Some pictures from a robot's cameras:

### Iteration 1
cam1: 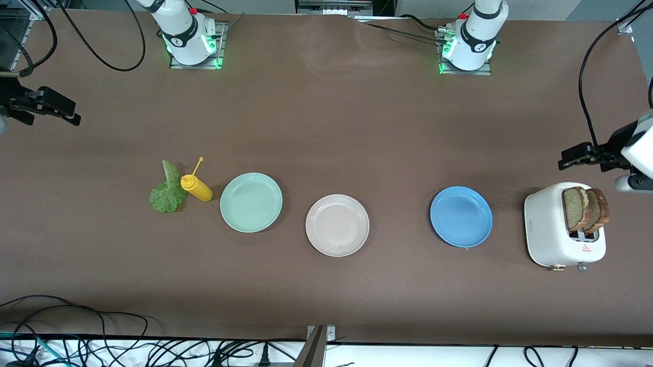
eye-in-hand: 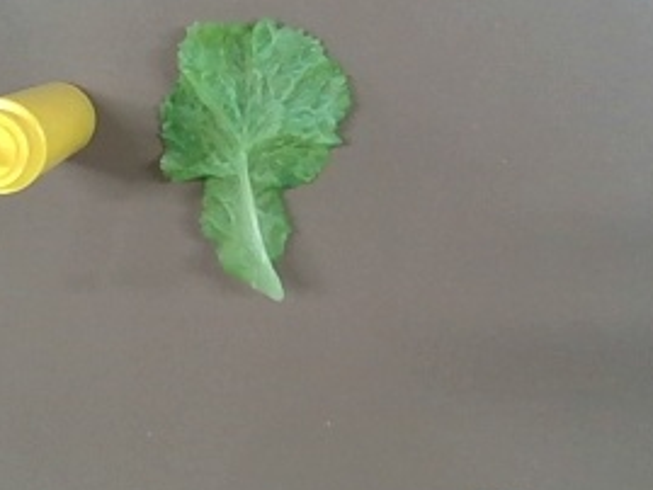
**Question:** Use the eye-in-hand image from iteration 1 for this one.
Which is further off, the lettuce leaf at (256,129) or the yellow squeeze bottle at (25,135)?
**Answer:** the lettuce leaf


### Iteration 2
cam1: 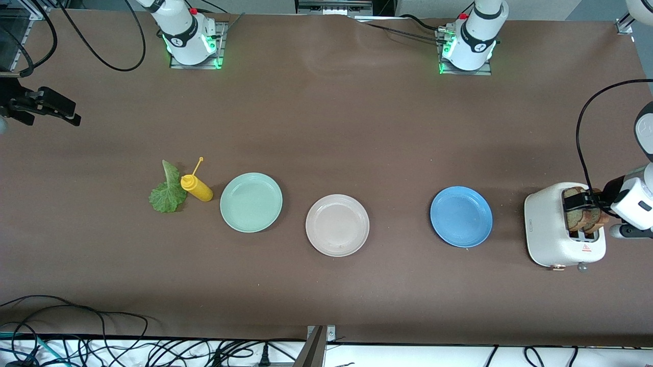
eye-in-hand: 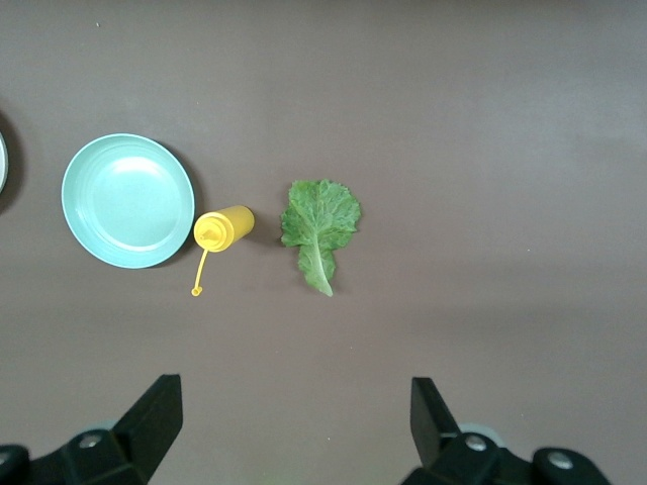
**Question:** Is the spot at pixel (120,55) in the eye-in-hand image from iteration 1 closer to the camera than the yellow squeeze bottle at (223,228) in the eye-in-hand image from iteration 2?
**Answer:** no

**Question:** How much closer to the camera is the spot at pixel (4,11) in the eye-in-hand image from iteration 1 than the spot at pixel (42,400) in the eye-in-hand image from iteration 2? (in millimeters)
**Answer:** 96 millimeters

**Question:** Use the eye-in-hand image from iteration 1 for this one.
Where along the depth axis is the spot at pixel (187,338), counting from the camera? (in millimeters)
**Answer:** 627 millimeters

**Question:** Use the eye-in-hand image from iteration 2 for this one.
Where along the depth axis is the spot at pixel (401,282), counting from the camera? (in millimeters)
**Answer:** 613 millimeters

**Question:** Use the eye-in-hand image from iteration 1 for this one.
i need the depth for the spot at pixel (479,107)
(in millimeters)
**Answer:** 596 millimeters

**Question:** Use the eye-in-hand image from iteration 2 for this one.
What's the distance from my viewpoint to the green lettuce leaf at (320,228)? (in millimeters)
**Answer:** 576 millimeters

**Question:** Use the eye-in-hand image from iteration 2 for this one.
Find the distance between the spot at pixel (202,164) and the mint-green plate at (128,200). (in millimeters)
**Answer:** 127 millimeters

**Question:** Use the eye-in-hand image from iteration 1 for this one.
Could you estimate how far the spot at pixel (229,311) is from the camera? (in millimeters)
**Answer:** 624 millimeters

